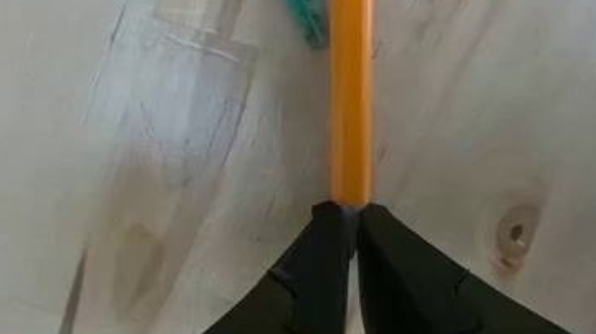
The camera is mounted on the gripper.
distance from camera to point (404, 90) (meters): 0.11
point (532, 131) depth estimate (meters): 0.11
point (78, 152) → point (532, 131) length (meters): 0.09
